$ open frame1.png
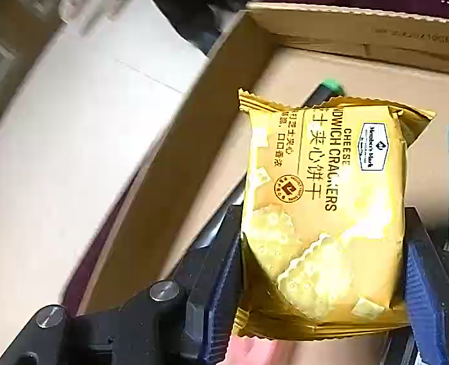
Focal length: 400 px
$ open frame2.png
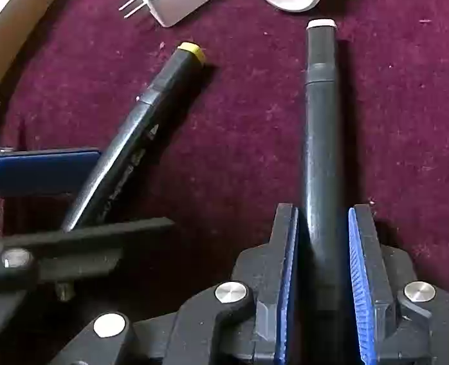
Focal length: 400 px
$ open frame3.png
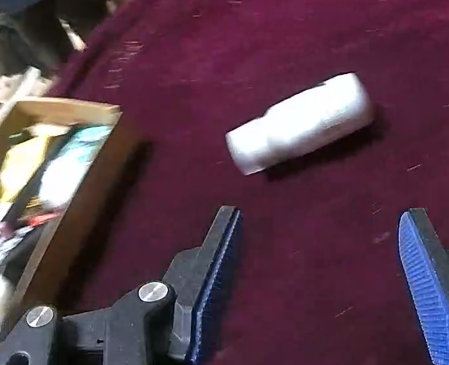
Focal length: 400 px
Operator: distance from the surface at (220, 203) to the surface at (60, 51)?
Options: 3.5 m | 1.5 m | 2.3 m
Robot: 1.5 m
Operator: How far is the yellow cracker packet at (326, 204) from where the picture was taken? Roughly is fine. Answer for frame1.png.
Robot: 0.1 m
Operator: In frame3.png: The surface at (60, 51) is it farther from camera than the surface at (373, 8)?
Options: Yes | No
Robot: Yes
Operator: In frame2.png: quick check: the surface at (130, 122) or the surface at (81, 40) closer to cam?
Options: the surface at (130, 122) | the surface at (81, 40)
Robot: the surface at (130, 122)
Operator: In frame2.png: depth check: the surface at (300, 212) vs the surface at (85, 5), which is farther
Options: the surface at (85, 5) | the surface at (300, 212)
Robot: the surface at (85, 5)
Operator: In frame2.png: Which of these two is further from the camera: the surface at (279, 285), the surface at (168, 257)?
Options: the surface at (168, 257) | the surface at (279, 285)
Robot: the surface at (168, 257)
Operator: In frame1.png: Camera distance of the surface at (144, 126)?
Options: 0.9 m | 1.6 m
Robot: 1.6 m
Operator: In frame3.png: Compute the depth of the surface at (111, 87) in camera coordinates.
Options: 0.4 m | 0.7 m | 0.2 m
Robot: 0.4 m
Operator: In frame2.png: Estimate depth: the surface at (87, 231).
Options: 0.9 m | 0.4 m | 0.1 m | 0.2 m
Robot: 0.1 m
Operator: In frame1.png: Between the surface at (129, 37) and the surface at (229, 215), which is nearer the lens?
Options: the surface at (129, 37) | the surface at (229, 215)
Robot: the surface at (229, 215)
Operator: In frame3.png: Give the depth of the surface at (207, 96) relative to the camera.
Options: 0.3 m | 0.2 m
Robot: 0.3 m
